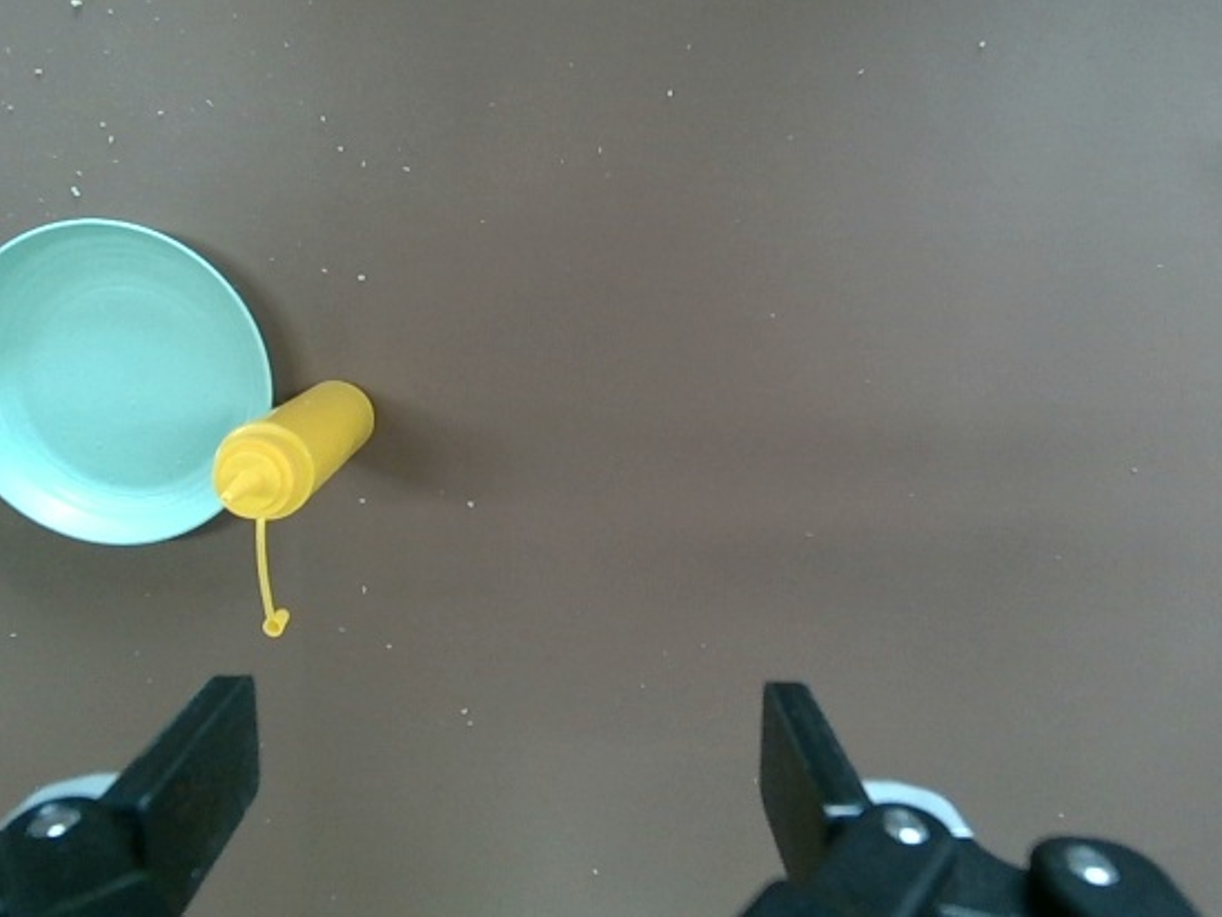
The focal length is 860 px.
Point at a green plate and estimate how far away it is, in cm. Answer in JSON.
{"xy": [110, 379], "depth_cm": 53.4}
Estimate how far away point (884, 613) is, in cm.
56.8
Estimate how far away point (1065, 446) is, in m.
0.549
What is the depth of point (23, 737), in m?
0.582
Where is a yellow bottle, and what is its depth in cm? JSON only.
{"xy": [294, 450], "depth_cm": 40.2}
